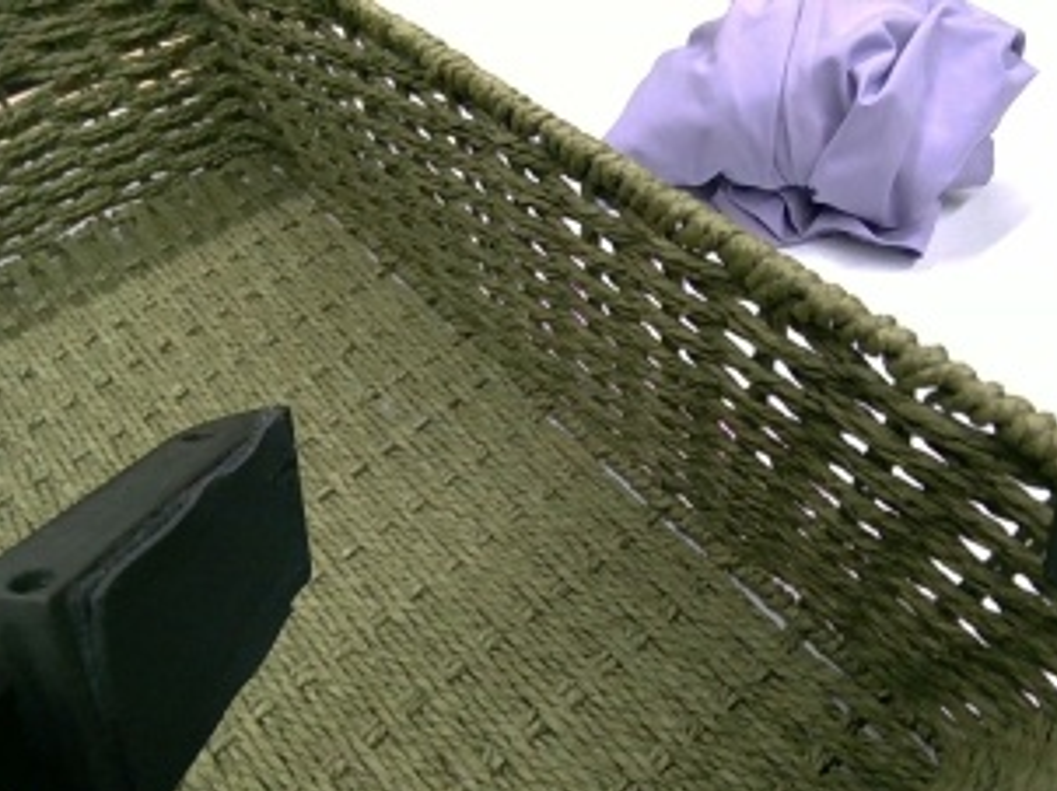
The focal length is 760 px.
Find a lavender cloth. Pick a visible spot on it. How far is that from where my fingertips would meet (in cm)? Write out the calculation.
Where the fingertips would meet: at (684, 470), depth ≈ 11.4 cm
Lavender cloth: at (824, 106), depth ≈ 26.8 cm
Forward = object depth − fingertip depth = 26.8 − 11.4 = 15.4 cm
Right of the fingertips ≈ 6.3 cm
Down from the fingertips ≈ -11.9 cm
Distance = √(forward² + right² + down²) = √(15.4² + 6.3² + (-11.9)²) = 20.5 cm
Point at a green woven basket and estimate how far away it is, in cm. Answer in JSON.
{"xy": [677, 621], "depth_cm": 21.8}
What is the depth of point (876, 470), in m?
0.15
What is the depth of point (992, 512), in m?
0.13
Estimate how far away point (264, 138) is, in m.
0.34
